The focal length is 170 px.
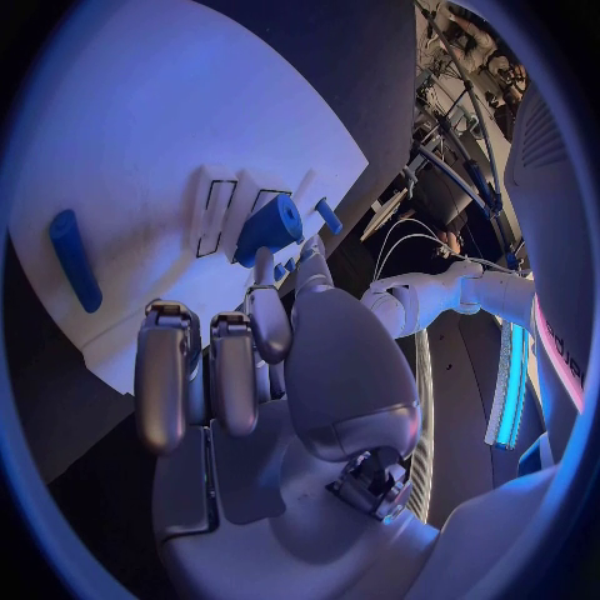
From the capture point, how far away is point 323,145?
0.454ft

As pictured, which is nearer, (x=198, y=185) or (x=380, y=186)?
(x=198, y=185)

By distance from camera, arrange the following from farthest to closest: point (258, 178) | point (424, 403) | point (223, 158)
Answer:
point (424, 403), point (258, 178), point (223, 158)

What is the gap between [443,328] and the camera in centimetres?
206.3

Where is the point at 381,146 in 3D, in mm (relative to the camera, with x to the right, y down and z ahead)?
(156, -222, 233)

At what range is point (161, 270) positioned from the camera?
0.343ft

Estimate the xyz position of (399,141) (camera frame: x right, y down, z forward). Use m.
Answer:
(0.227, -0.277, 0.263)

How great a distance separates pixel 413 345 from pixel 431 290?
2681 mm

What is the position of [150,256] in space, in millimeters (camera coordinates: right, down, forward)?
(-99, -23, 88)

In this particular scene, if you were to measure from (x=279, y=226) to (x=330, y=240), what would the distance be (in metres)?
0.45

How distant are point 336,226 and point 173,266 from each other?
18.9cm

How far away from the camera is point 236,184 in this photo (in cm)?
9.3

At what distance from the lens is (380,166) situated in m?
0.31

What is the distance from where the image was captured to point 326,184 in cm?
20.4

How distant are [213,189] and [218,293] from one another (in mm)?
140

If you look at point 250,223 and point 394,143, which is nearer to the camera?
point 250,223

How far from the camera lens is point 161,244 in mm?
90

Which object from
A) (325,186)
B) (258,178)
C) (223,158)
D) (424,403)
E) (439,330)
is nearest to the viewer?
(223,158)

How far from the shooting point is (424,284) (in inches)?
12.12

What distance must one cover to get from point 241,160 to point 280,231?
0.162ft

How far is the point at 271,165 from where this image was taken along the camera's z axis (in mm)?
118

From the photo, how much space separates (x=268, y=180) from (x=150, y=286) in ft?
0.37

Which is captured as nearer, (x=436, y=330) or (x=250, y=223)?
(x=250, y=223)
